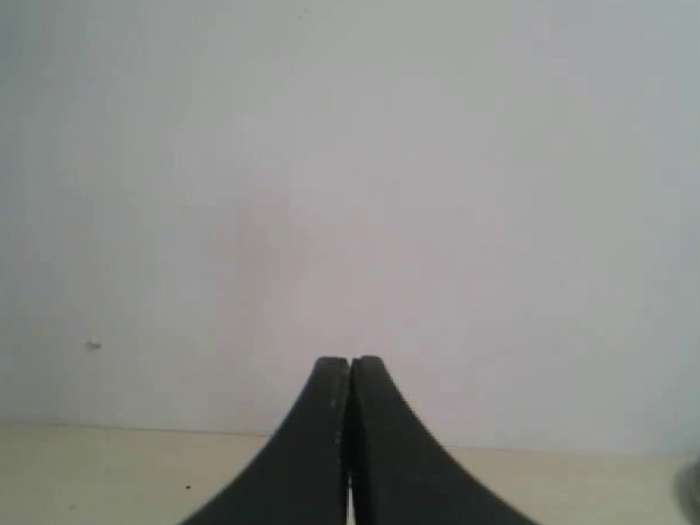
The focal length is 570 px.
Report the depth value at pixel x=282, y=99. Give it in inches. Just the number. 24.5
Checking: how far is pixel x=283, y=234 from my camera right now? Give it in inches. Just the number. 26.6
is pixel x=356, y=129 closer than 10 in to the camera
True or false? false
I'd like the distance from the camera to pixel x=618, y=366. Give it in inches. Just the number. 26.6
